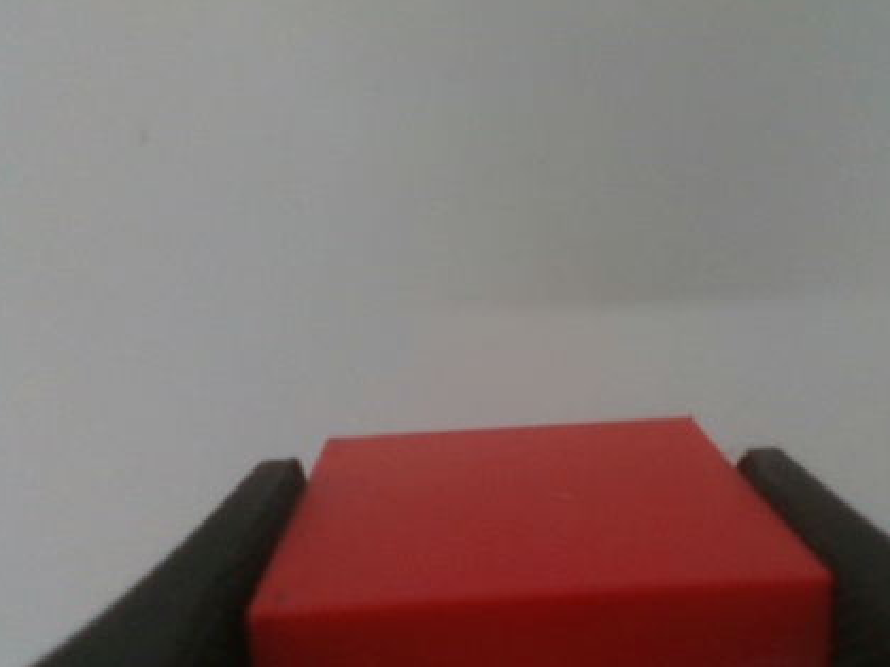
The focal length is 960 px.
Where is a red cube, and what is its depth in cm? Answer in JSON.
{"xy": [534, 549], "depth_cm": 10.4}
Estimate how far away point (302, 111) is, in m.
0.181
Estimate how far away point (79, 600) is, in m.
0.194
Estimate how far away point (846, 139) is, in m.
0.184
